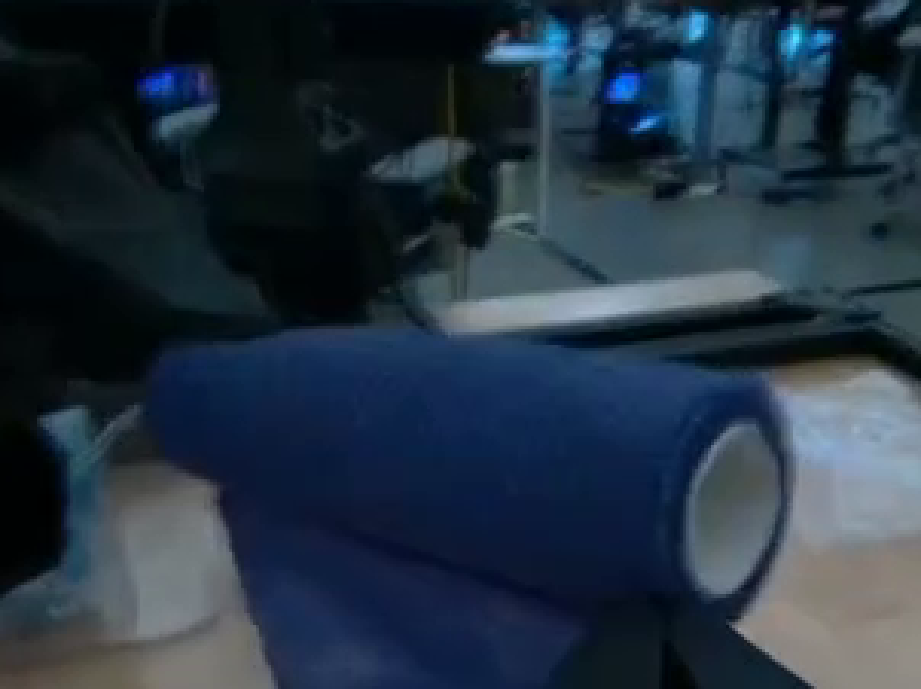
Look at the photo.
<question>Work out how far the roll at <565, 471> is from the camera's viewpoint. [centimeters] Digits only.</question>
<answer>11.0</answer>
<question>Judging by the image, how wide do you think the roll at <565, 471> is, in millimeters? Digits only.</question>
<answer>30</answer>
